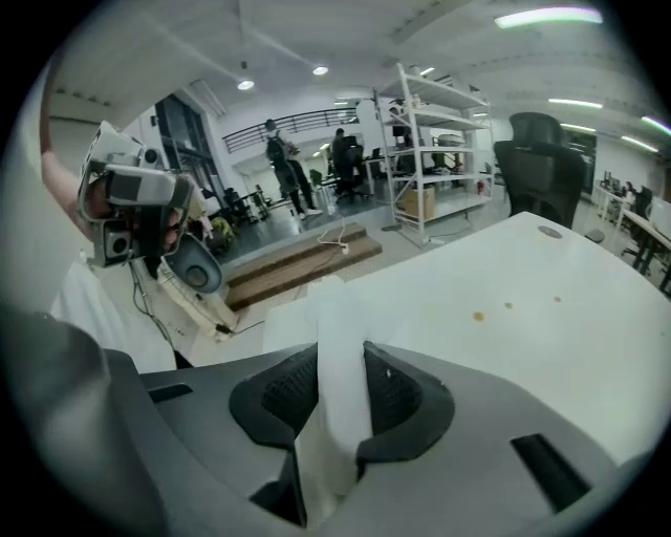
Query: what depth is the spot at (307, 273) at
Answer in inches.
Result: about 59.9 in
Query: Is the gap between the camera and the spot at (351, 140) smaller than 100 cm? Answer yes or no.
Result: no
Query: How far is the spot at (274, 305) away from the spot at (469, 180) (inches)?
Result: about 156.1 in
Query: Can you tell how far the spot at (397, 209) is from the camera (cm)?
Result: about 223.0 cm
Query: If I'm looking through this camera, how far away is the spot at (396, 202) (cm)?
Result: about 219.3 cm
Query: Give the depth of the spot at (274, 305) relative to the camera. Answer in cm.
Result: about 140.9 cm
